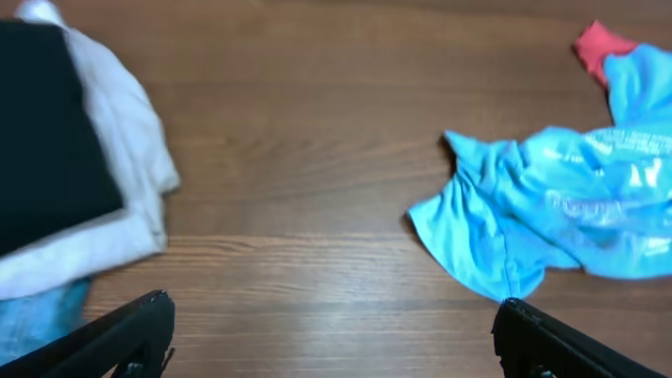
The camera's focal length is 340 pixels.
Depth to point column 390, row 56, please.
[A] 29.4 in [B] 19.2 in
[B]
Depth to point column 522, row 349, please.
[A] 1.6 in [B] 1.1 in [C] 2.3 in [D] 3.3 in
[D]
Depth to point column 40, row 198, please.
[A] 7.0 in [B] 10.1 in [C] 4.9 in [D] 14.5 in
[B]
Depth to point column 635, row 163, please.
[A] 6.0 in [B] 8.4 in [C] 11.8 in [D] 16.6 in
[D]
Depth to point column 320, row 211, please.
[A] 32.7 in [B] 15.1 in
[B]
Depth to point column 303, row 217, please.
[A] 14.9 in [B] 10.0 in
[A]
